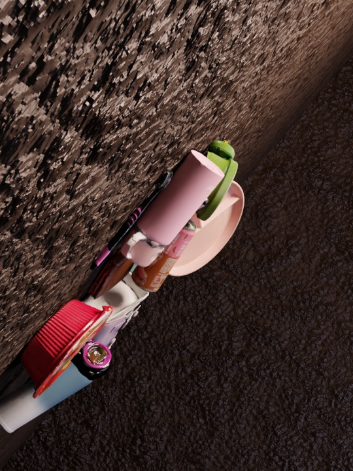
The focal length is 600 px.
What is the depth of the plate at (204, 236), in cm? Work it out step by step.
Edges: (240, 186), (170, 275)
Actual span across the line of sight ≈ 23.0 cm
Span in pixels = √((240 - 170)² + (275 - 186)²) = 113 px
Distance = focal length × actual span / span in pixels = 600 × 23.0 / 113 = 122.1 cm
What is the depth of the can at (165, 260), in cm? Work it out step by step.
Edges: (136, 285), (196, 225)
Actual span across the line of sight ≈ 15.2 cm
Span in pixels = √((196 - 136)² + (285 - 225)²) = 85 px
Distance = focal length × actual span / span in pixels = 600 × 15.2 / 85 = 107.3 cm
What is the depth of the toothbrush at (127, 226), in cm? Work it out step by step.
Edges: (171, 171), (92, 269)
Actual span across the line of sight ≈ 18.3 cm
Span in pixels = √((171 - 92)² + (269 - 171)²) = 126 px
Distance = focal length × actual span / span in pixels = 600 × 18.3 / 126 = 87.1 cm
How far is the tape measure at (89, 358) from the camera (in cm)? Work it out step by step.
Edges: (105, 346), (82, 374)
Actual span across the line of sight ≈ 6.0 cm
Span in pixels = √((105 - 82)² + (374 - 346)²) = 36 px
Distance = focal length × actual span / span in pixels = 600 × 6.0 / 36 = 100.0 cm
